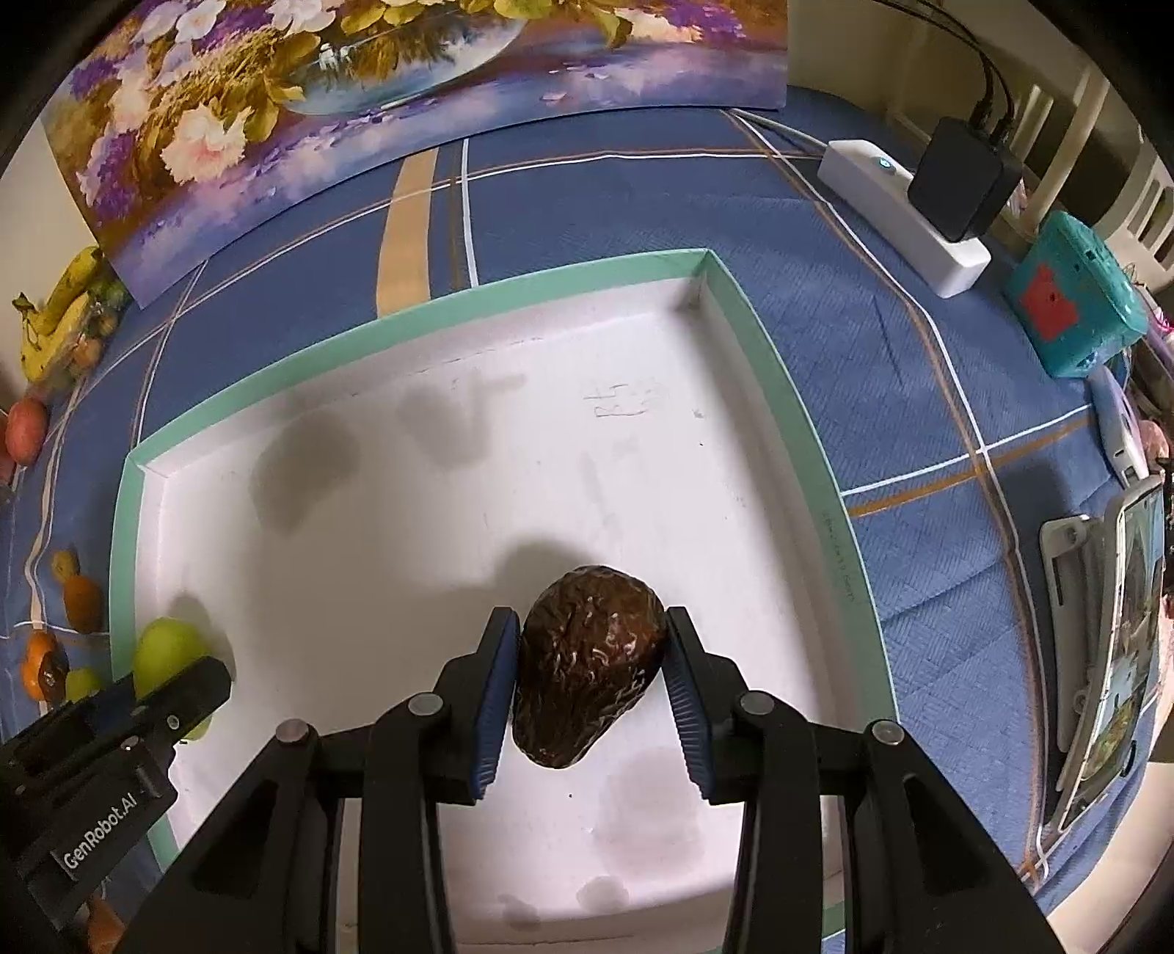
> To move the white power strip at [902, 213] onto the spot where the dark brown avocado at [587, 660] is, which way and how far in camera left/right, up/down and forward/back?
left 0.17 m, then down 0.19 m, then back 0.06 m
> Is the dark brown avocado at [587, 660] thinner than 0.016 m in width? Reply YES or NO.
NO
